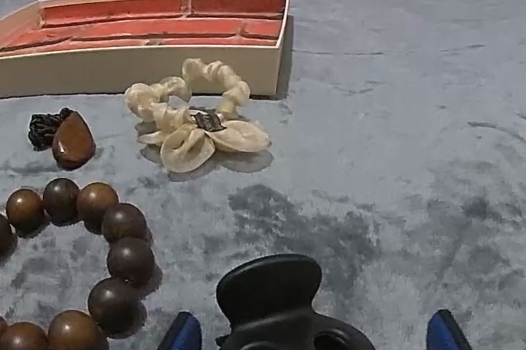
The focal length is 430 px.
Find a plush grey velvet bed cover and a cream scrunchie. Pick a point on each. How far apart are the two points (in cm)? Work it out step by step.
Plush grey velvet bed cover: pixel (507, 135), depth ≈ 26.6 cm
Cream scrunchie: pixel (184, 141), depth ≈ 20.2 cm
Gap in the image plane ≈ 19.6 cm
Depth gap = 26.6 − 20.2 = 6.4 cm
Straight-line distance = √(gap in the image plane² + depth gap²) = √(19.6² + 6.4²) = 20.6 cm
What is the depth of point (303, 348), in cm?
10.7
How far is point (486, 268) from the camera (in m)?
0.180
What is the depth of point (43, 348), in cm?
11.9
